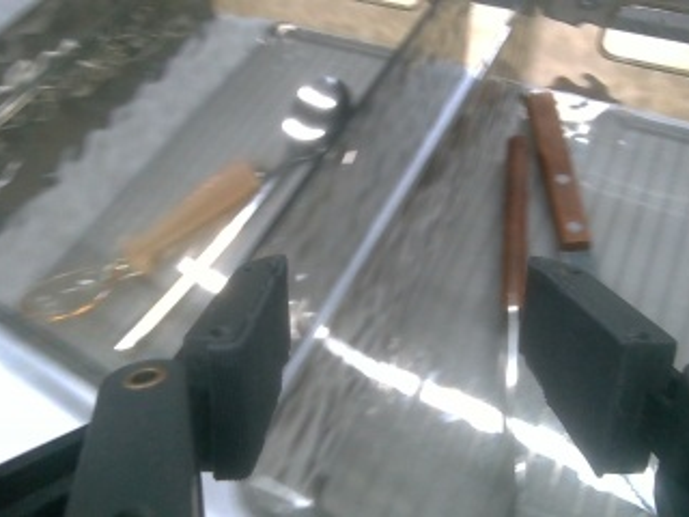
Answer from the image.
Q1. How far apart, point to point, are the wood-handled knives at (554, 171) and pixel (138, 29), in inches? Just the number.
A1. 11.5

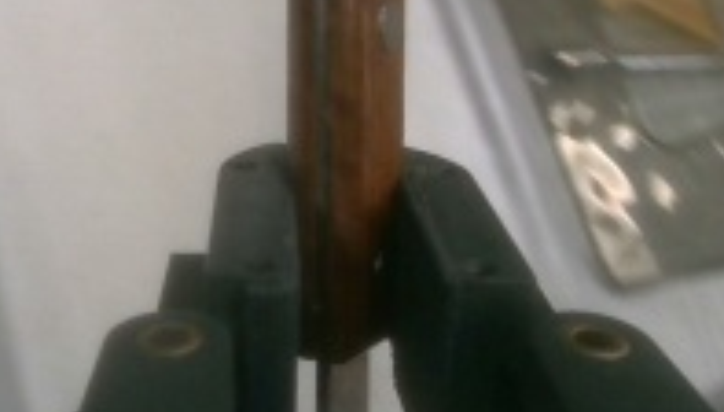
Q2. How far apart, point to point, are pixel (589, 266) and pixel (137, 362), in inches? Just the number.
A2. 7.8

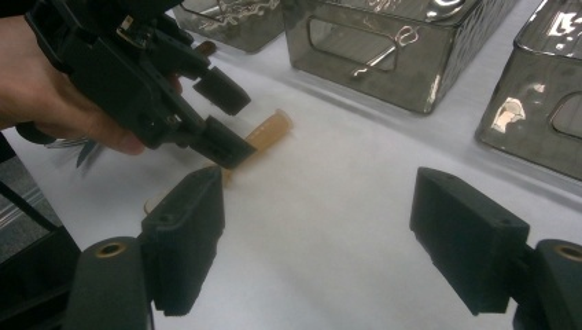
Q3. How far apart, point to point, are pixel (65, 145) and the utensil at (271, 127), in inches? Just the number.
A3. 7.9

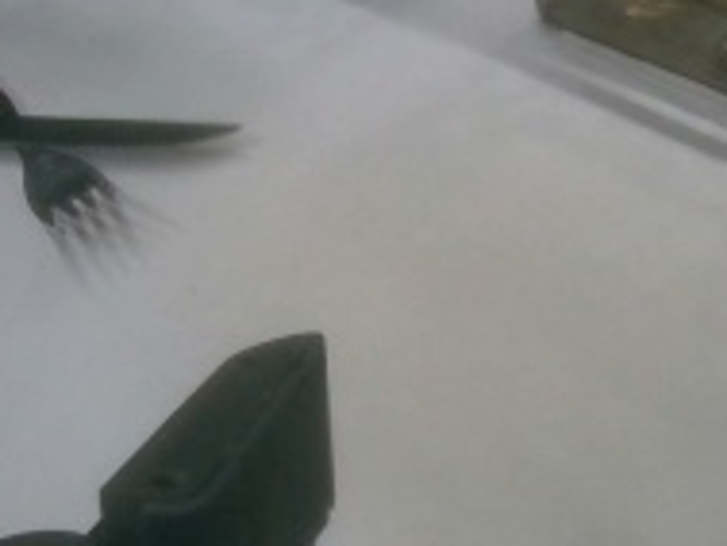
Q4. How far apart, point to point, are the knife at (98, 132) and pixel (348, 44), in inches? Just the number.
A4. 3.7

